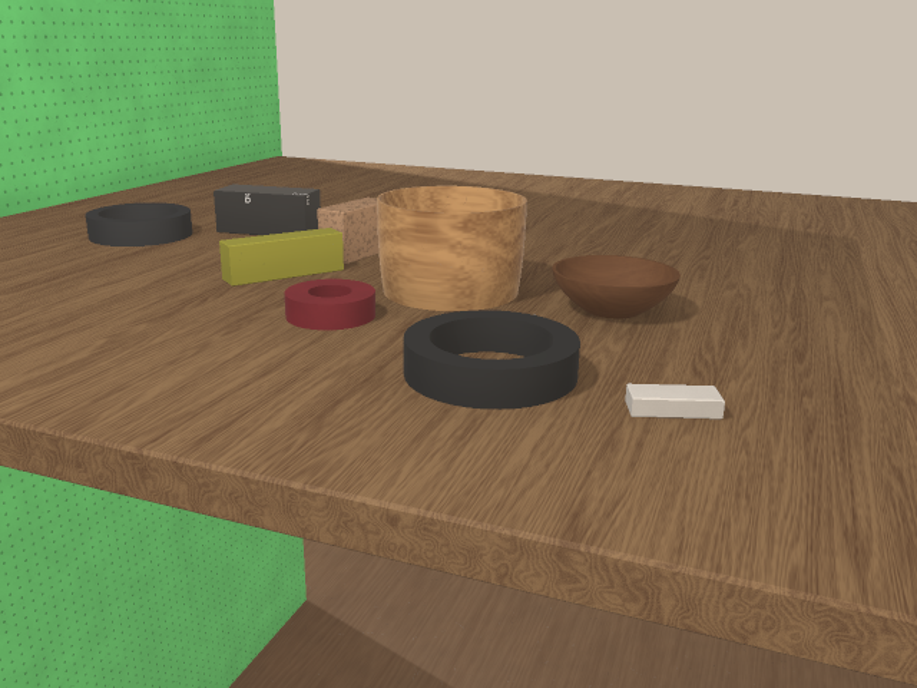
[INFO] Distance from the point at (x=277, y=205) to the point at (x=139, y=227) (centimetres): 13
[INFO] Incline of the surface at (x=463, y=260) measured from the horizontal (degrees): 88
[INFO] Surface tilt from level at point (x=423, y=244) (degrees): 89
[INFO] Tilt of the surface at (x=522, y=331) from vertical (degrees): 0
